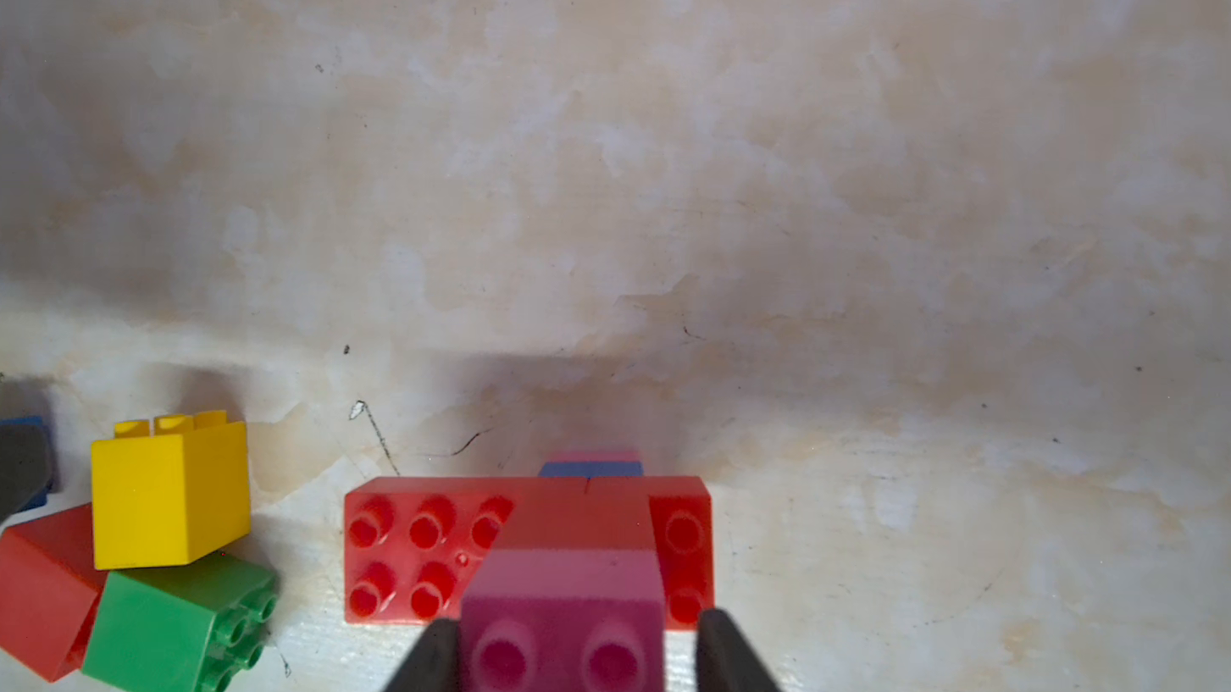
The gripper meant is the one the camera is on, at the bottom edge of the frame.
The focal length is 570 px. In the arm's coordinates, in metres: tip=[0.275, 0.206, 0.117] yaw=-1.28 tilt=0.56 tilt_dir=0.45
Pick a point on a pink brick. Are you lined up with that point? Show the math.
Pink brick: at (561, 610)
Going straight down, the gripper lands at: (581, 649)
Error right in the picture ≈ -0.001 m
Error up in the picture ≈ 0.010 m
Picture right, in the arm's axes = (cos(yaw), sin(yaw)) = (cos(-1.28), sin(-1.28)) = (0.287, -0.958)
Picture up, in the arm's axes = (-sin(yaw), cos(yaw)) = (0.958, 0.287)
Move = error right × picture right + error up × picture up = -0.001 × (0.287, -0.958) + 0.010 × (0.958, 0.287) = (0.009, 0.004) m
Goal = tip + move = (0.275, 0.206) + (0.009, 0.004) = (0.284, 0.210) m
Length of the move = √(0.009² + 0.004²) = 0.010 m
Lined up (within 0.02 m)? 0.010 < 0.02, so yes
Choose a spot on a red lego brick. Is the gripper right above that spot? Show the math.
Red lego brick: at (36, 595)
Going straight down, the gripper lands at: (581, 649)
Error right in the picture ≈ -0.182 m
Error up in the picture ≈ -0.024 m (as if seen from straight overhead; perspective puts the point's pixel above the landing spot)
Picture right, in the arm's axes = (cos(yaw), sin(yaw)) = (cos(-1.28), sin(-1.28)) = (0.287, -0.958)
Picture up, in the arm's axes = (-sin(yaw), cos(yaw)) = (0.958, 0.287)
Move = error right × picture right + error up × picture up = -0.182 × (0.287, -0.958) + (-0.024) × (0.958, 0.287) = (-0.075, 0.167) m
Goal = tip + move = (0.275, 0.206) + (-0.075, 0.167) = (0.200, 0.373) m
Length of the move = √((-0.075)² + 0.167²) = 0.183 m
Lined up (within 0.02 m)? 0.183 ≥ 0.02, so no
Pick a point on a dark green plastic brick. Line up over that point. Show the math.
Dark green plastic brick: at (177, 638)
Going straight down, the gripper lands at: (581, 649)
Error right in the picture ≈ -0.133 m
Error up in the picture ≈ -0.034 m
Picture right, in the arm's axes = (cos(yaw), sin(yaw)) = (cos(-1.28), sin(-1.28)) = (0.287, -0.958)
Picture up, in the arm's axes = (-sin(yaw), cos(yaw)) = (0.958, 0.287)
Move = error right × picture right + error up × picture up = -0.133 × (0.287, -0.958) + (-0.034) × (0.958, 0.287) = (-0.071, 0.118) m
Goal = tip + move = (0.275, 0.206) + (-0.071, 0.118) = (0.204, 0.324) m
Length of the move = √((-0.071)² + 0.118²) = 0.138 m
Lined up before moving (within 0.02 m)? 0.138 ≥ 0.02, so no
